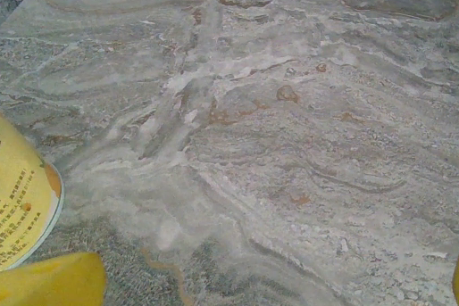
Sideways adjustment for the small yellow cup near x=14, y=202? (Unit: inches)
left by 4.4
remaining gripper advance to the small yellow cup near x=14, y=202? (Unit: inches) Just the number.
2.1
